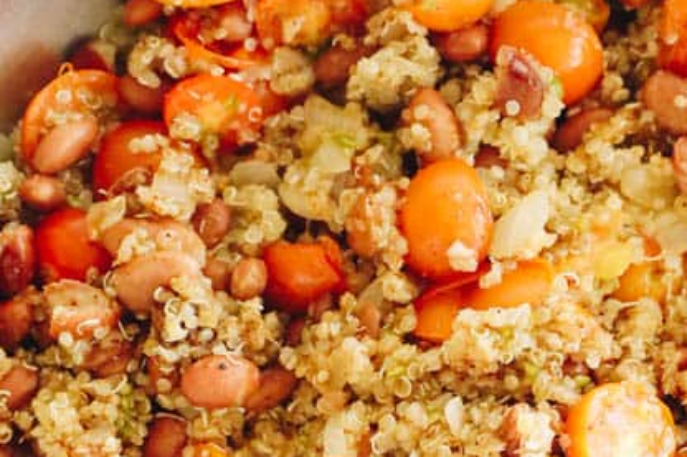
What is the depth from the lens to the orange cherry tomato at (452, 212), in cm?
60.2
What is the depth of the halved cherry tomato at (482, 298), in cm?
60.4
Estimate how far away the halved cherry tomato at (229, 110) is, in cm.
62.5
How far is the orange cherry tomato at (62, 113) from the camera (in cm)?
63.1
